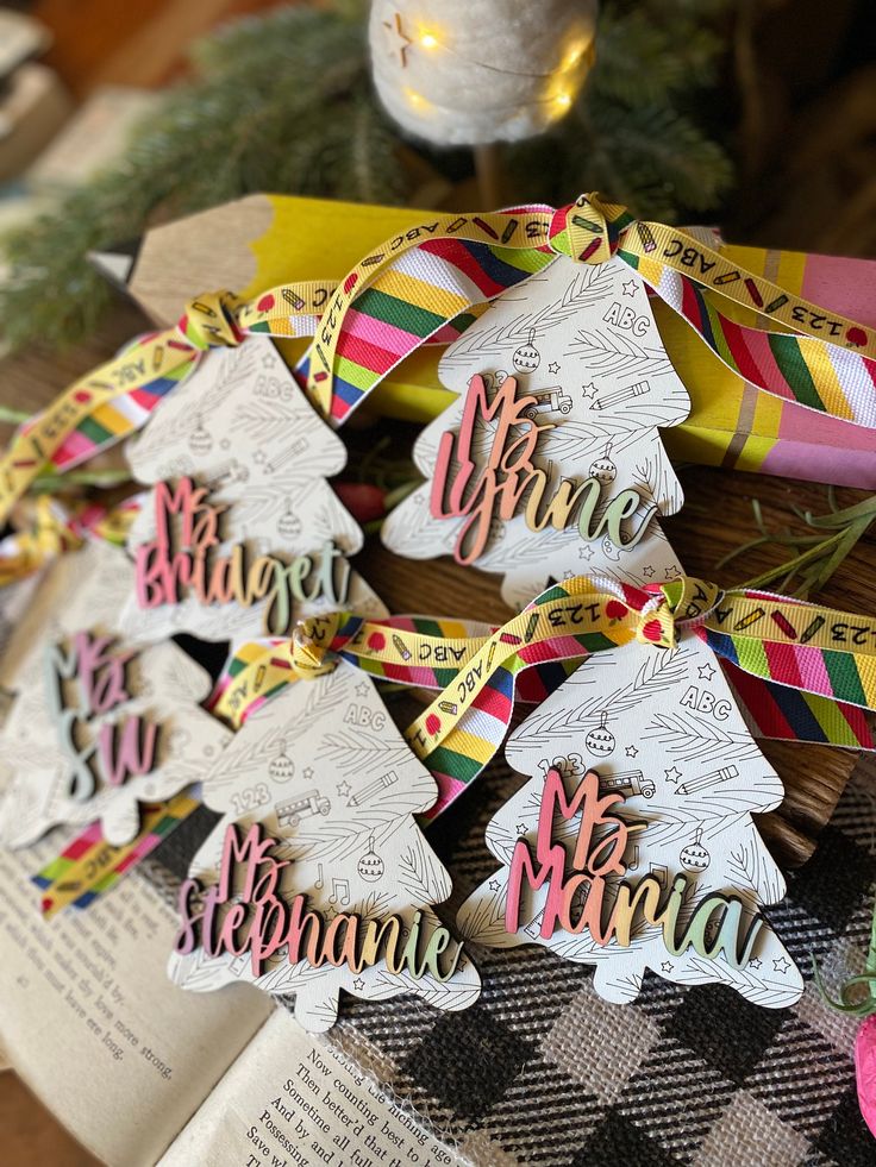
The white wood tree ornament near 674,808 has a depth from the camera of 38.0 cm.
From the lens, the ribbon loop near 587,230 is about 38.6 cm away.
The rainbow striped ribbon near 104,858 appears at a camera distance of 45.7 cm.
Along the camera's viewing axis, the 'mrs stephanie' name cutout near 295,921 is 40.1 cm out.
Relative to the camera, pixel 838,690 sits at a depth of 37.1 cm.
